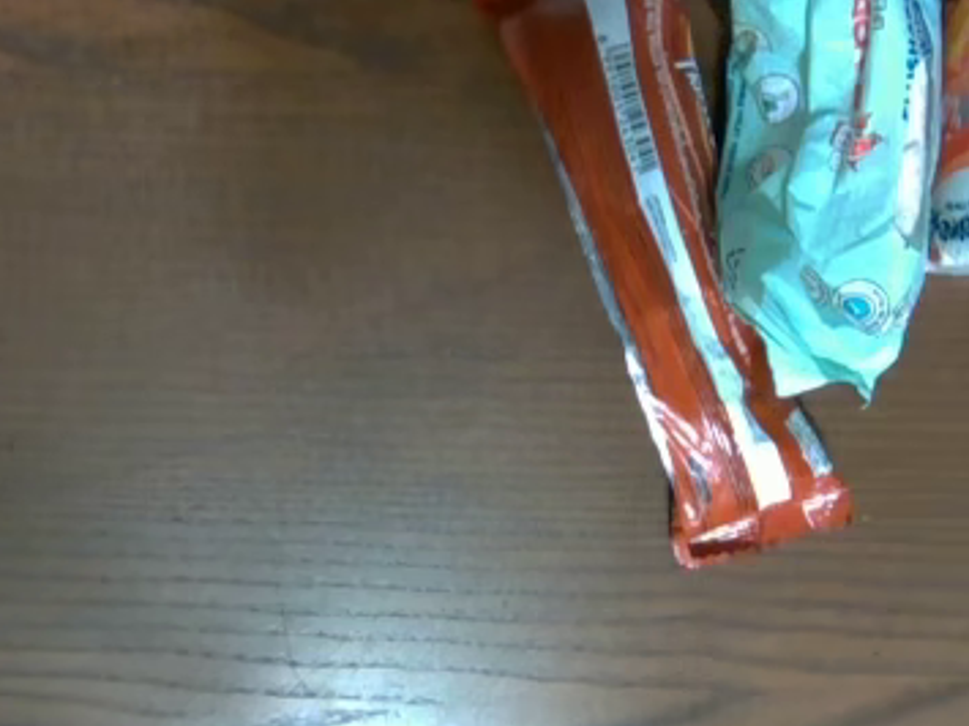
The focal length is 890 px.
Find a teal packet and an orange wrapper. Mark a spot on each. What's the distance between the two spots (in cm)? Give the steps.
Teal packet: pixel (836, 55), depth ≈ 20.6 cm
Orange wrapper: pixel (599, 50), depth ≈ 21.3 cm
Difference in the image plane ≈ 5.5 cm
Depth difference = 21.3 - 20.6 = 0.7 cm
Straight-line distance = √(difference in the image plane² + depth difference²) = √(5.5² + 0.7²) = 5.5 cm
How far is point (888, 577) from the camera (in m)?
0.28
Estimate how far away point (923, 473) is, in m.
0.27
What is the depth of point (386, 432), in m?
0.25
